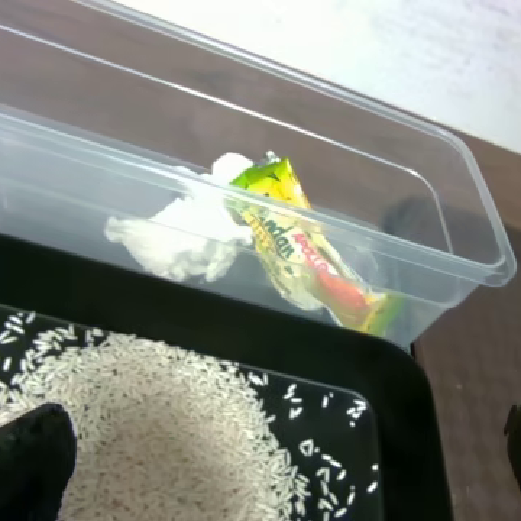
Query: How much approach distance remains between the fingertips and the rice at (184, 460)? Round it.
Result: 3 inches.
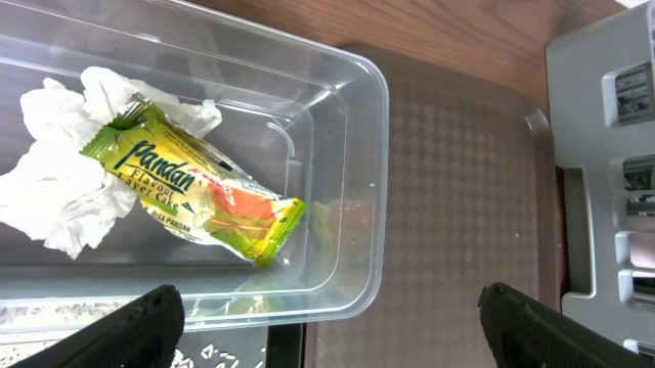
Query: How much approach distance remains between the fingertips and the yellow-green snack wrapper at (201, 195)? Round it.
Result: 4 inches.
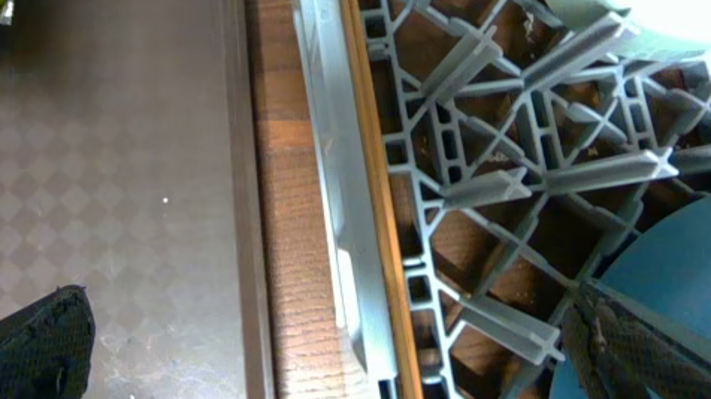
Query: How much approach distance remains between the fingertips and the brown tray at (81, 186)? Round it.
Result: 6 inches.
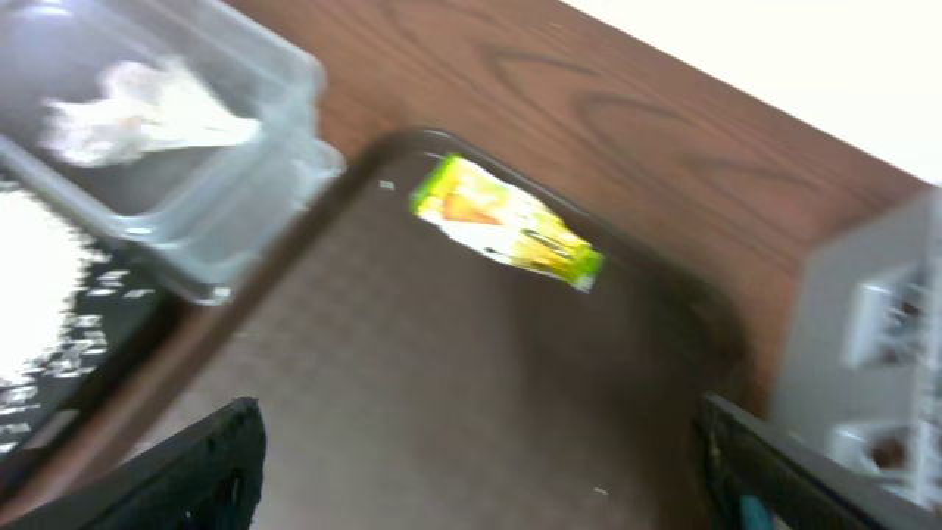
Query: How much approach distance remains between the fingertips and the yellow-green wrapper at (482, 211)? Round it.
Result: 10 inches.
